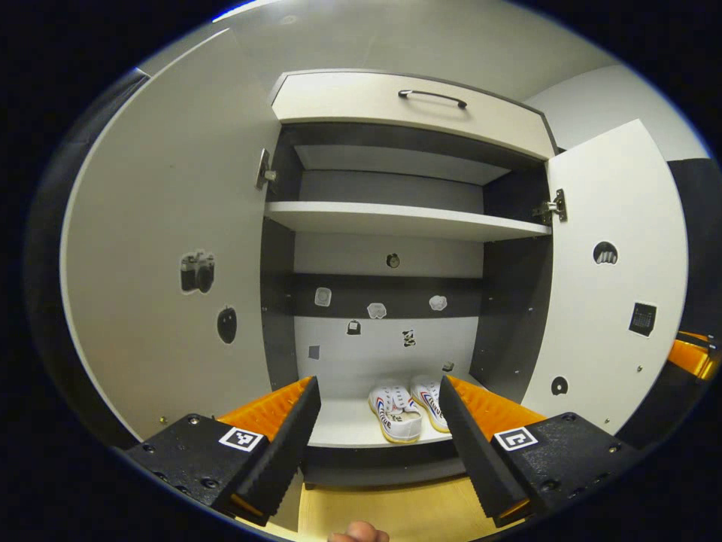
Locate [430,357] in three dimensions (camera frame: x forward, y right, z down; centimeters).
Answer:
(59.8, 18.7, 26.8)

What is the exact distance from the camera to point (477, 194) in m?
0.575

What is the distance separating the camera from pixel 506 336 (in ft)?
1.487

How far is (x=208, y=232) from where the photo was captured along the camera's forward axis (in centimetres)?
17.6

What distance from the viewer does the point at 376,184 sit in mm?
562

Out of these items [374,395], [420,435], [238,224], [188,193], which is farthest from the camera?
[374,395]

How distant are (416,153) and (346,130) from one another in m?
0.158

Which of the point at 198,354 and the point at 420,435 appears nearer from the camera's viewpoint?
the point at 198,354

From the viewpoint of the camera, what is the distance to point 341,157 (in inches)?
18.17

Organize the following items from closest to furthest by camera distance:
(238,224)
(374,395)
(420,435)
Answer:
(238,224), (420,435), (374,395)

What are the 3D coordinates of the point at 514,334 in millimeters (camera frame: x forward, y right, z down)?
(424, 329, 156)

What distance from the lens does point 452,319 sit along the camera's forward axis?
592 mm

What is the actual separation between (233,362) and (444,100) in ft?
1.728

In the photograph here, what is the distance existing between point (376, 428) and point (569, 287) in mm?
453

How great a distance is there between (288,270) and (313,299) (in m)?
0.113

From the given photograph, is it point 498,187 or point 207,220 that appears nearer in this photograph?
point 207,220

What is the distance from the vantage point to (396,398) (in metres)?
0.426

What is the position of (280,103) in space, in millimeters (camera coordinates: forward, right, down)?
(284, -137, -307)

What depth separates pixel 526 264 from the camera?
0.406 metres

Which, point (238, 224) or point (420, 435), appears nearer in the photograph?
point (238, 224)

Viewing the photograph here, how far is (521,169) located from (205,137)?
1.775ft

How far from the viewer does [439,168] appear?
1.595 feet

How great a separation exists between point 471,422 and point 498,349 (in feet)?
1.651
